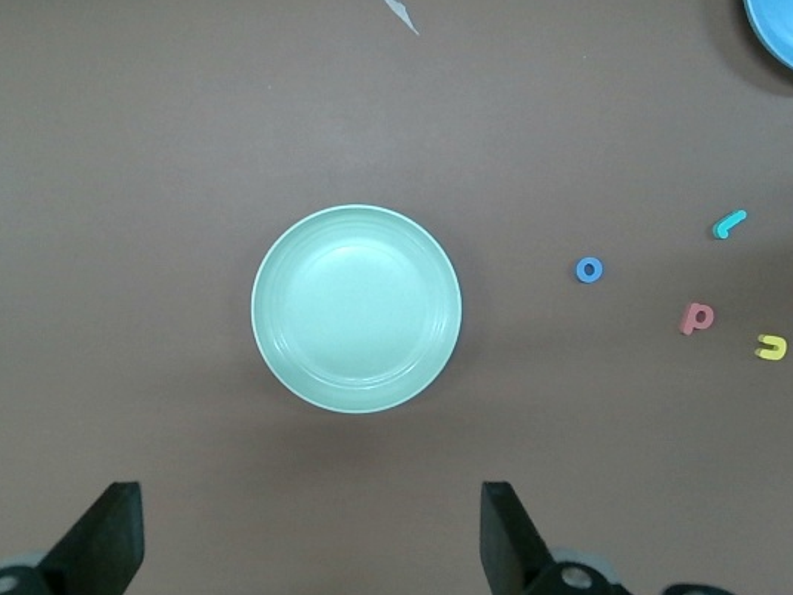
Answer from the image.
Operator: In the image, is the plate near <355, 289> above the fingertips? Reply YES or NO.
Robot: YES
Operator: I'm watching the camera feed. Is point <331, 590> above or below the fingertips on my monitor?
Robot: below
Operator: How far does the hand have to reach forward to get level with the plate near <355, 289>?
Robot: around 397 millimetres
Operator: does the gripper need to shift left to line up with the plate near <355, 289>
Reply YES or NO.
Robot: NO
